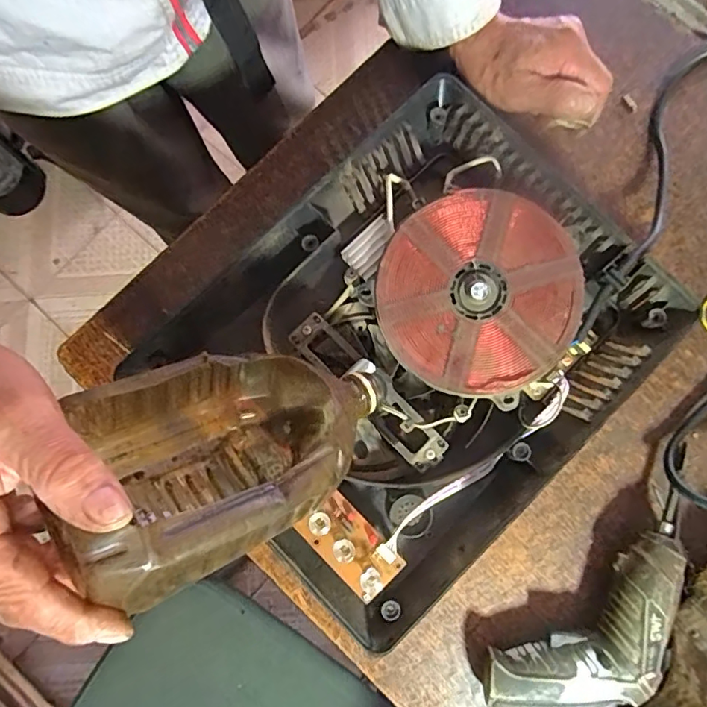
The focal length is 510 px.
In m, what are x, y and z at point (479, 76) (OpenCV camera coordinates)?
(0.107, -0.228, 0.429)

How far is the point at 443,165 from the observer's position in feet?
1.461

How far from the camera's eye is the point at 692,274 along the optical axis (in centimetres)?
43.3

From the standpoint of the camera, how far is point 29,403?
8.39 inches

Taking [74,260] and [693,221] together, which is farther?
[74,260]

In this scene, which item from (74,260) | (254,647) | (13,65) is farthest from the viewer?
(74,260)

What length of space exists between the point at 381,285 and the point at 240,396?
0.432ft

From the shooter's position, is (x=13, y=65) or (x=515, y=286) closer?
(x=515, y=286)

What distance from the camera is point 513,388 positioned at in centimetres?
37.3

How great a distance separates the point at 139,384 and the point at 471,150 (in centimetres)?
31.6

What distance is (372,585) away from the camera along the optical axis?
13.43 inches

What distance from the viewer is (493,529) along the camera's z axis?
13.85 inches

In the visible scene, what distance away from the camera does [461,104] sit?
41.5cm

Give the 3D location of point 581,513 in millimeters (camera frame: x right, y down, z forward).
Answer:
(186, 131, 396)

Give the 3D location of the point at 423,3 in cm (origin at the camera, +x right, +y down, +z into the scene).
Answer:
(5.7, -27.1, 41.0)

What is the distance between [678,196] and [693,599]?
0.334 m

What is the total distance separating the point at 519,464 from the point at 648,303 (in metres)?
0.163

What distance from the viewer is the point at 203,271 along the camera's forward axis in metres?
0.446

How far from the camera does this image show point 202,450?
33.2cm

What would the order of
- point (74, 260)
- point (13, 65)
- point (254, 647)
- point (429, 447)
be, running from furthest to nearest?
point (74, 260), point (254, 647), point (13, 65), point (429, 447)

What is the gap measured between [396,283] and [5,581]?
0.941ft

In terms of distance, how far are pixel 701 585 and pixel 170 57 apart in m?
0.611
